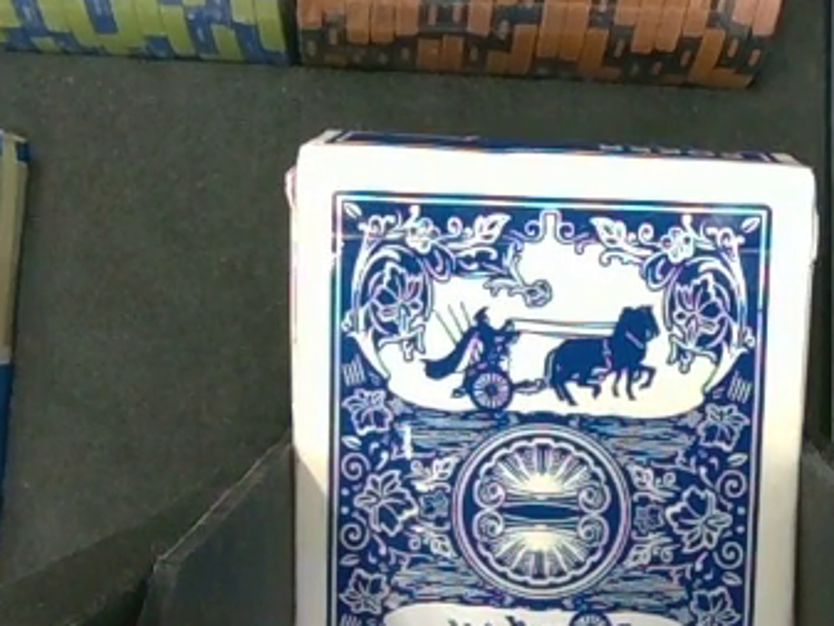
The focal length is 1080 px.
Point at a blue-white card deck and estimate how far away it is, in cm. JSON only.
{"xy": [548, 300], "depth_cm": 13.0}
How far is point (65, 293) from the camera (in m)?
0.15
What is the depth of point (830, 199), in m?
0.17
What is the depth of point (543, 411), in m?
0.13
